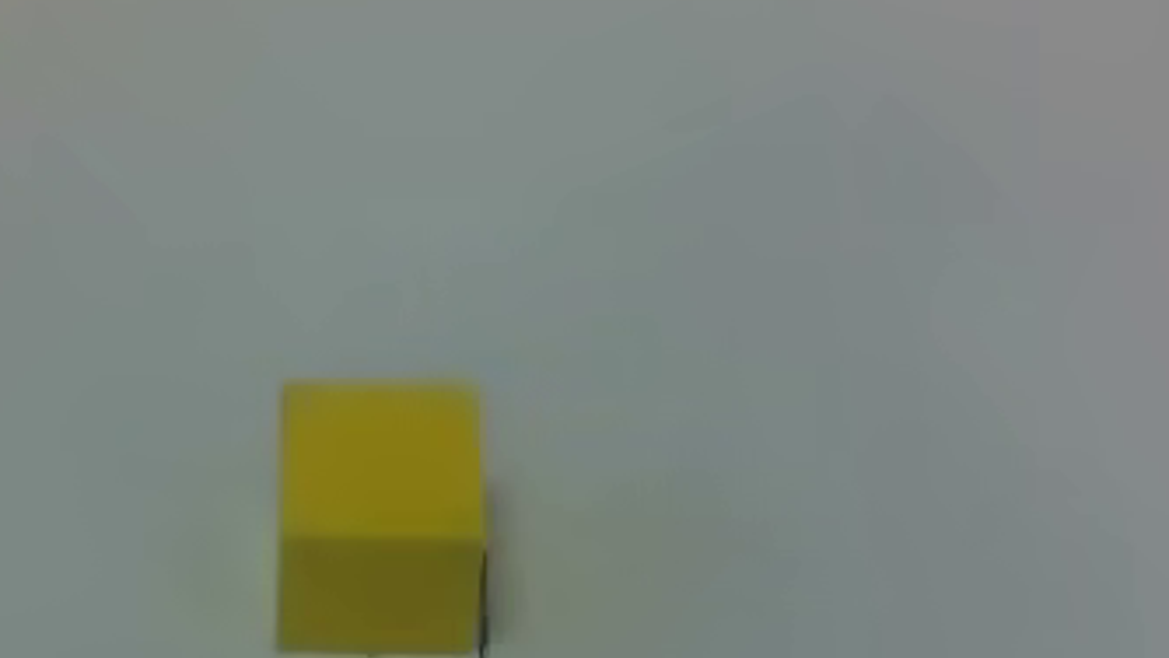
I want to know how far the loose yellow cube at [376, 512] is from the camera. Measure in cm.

41.4 centimeters

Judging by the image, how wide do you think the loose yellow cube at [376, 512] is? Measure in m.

0.040 meters

